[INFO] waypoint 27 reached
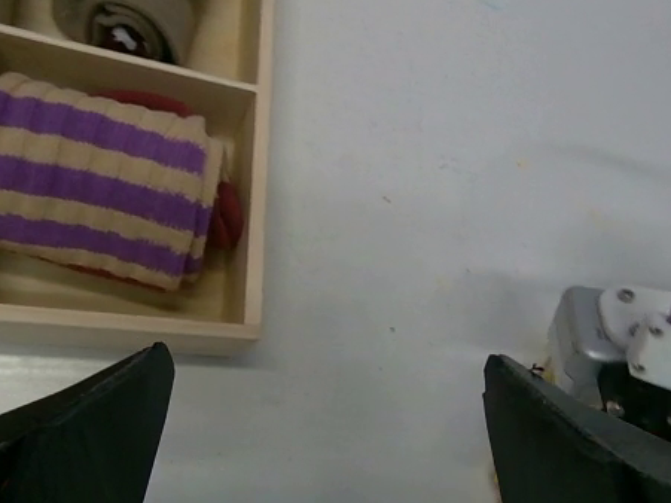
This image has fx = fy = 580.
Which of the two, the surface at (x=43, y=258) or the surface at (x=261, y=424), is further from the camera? The surface at (x=261, y=424).
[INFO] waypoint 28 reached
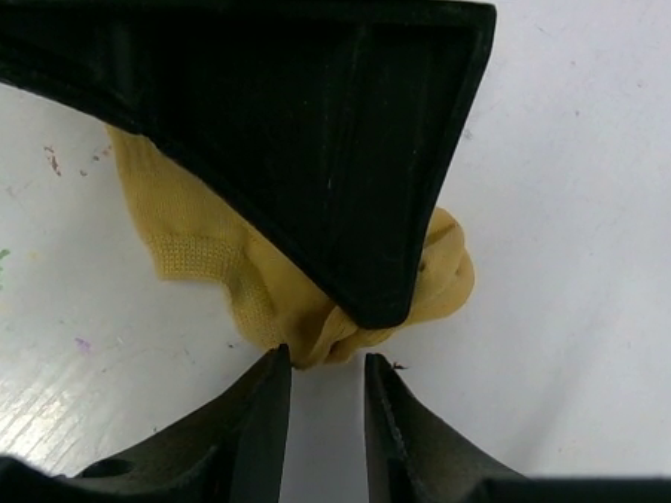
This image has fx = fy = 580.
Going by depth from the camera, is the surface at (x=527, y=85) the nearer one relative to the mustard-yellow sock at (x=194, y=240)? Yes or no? No.
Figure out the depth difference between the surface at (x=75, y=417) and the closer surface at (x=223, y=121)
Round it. 0.04m.
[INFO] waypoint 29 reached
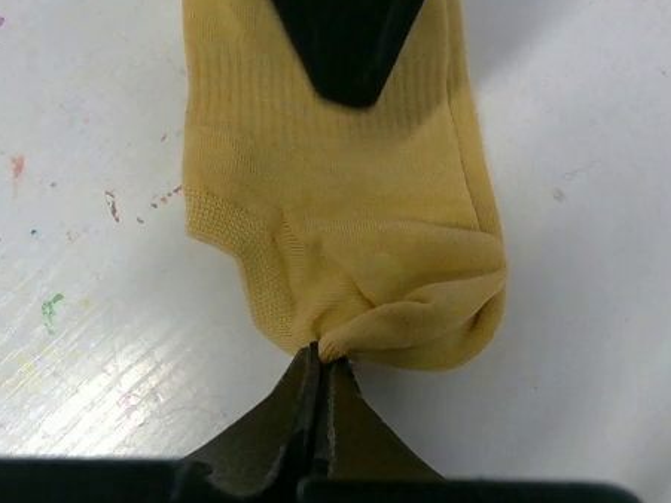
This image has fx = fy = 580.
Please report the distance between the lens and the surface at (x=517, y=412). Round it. 0.16m.
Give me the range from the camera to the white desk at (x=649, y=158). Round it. 0.17m.
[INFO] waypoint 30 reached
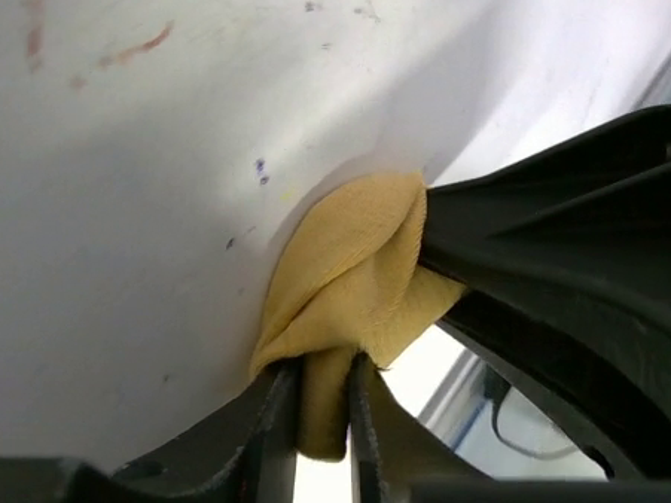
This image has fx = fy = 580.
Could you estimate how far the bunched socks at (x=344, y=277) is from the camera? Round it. 0.13m.
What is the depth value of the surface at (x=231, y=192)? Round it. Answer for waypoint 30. 0.12m.
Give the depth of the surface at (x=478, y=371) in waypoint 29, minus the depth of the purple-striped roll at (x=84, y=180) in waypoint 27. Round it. -0.06m.
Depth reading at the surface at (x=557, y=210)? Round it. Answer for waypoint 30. 0.13m.
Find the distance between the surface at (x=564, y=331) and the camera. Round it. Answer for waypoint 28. 0.19m.
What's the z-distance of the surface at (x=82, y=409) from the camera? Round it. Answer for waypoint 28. 0.15m.
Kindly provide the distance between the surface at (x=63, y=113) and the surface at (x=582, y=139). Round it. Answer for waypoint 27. 0.34m.
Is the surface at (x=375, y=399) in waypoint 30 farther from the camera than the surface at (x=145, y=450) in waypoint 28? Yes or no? Yes.
